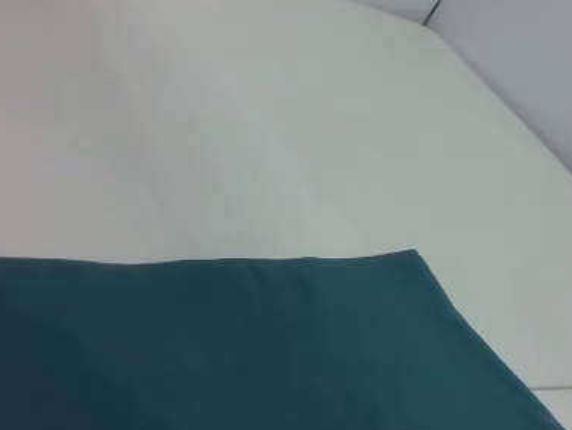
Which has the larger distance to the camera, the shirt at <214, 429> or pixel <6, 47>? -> pixel <6, 47>
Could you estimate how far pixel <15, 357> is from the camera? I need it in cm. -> 40.2
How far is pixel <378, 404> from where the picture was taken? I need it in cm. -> 50.7
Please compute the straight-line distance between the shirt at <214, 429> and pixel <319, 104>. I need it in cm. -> 43.4
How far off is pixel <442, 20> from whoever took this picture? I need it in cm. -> 119.0
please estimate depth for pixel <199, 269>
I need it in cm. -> 52.2
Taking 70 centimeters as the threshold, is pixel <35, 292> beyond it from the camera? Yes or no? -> no
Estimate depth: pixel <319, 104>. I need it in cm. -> 81.0
